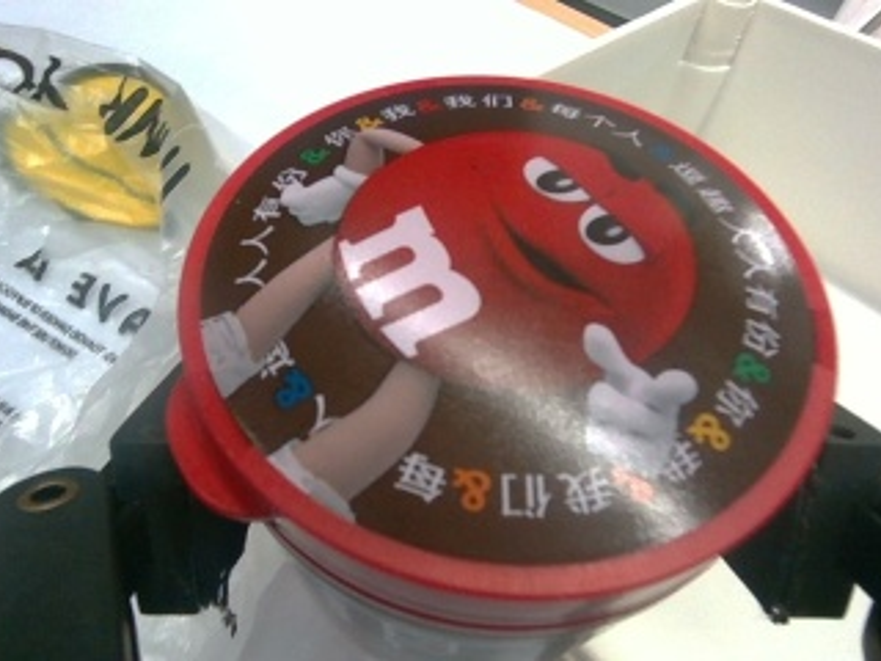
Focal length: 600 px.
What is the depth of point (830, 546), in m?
0.072
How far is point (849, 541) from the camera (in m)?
0.071
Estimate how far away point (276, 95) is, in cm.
30.8
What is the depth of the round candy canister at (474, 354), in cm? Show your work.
Actual size ≈ 6.9 cm
Edge pixels: (183, 326), (832, 389)
Size in pixels = √((832 - 183)² + (389 - 326)²) = 652 px
Distance = focal length · actual size / size in pixels = 600 · 6.9 / 652 = 6.3 cm
